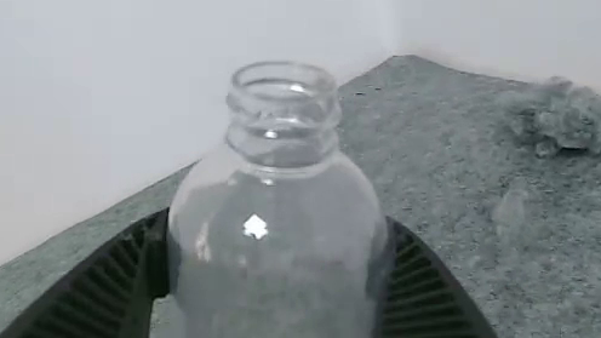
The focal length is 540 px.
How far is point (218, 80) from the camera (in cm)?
52.1
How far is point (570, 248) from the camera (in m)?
0.31
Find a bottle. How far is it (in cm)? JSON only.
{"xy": [280, 247], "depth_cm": 10.4}
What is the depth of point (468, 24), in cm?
53.6
